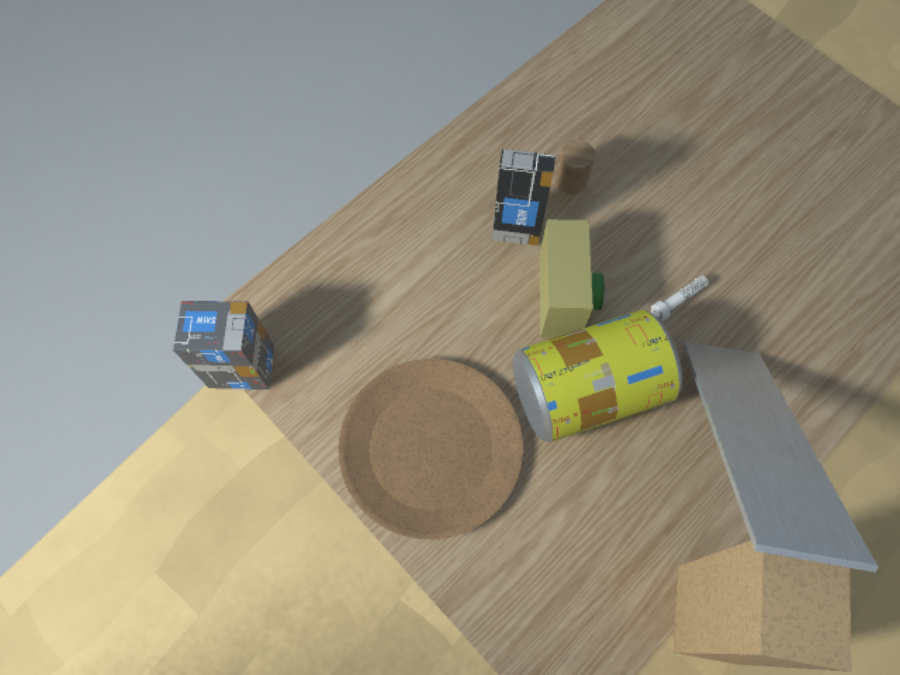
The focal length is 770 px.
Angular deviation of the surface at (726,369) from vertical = 46°
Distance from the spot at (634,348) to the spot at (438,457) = 17.3cm
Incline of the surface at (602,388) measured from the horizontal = 32°
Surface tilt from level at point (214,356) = 88°
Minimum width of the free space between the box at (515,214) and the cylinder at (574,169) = 4.5cm
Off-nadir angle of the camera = 22°
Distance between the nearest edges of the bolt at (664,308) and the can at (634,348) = 2.7cm
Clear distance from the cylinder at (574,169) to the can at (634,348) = 13.8cm
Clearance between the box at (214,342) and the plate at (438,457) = 6.9cm
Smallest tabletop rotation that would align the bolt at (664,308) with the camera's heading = 55°
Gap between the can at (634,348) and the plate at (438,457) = 0.8cm
